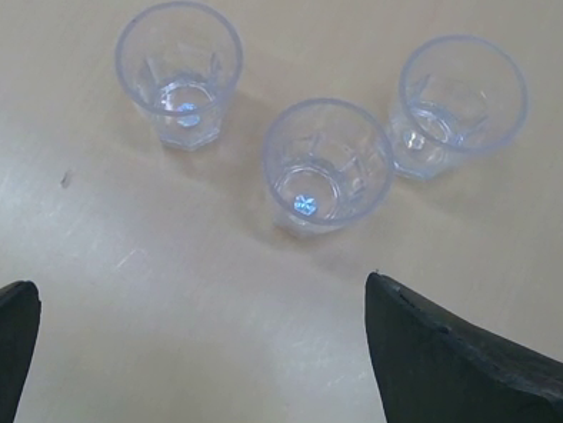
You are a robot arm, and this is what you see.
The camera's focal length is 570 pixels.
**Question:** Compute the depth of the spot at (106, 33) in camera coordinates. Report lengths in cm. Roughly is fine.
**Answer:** Estimated at 35 centimeters.

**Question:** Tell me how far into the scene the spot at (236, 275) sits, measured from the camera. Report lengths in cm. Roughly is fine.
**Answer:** 32 centimeters.

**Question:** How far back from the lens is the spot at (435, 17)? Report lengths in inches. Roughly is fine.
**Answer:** I'd say 15 inches.

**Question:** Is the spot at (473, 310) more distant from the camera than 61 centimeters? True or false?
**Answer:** false

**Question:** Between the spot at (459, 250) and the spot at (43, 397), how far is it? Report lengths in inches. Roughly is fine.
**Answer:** About 10 inches apart.

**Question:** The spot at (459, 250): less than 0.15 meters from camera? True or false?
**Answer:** false

